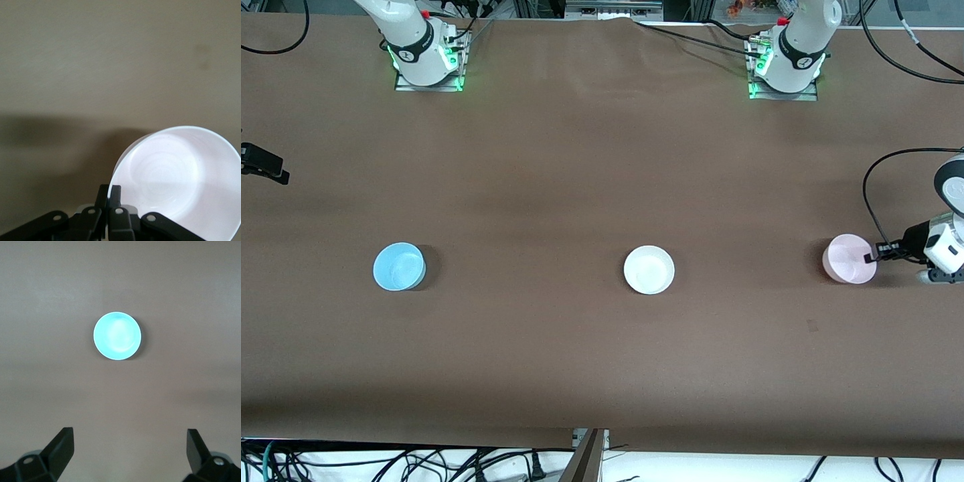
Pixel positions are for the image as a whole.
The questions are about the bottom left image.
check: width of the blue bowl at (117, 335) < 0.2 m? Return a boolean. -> True
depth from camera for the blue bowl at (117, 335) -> 52.5 cm
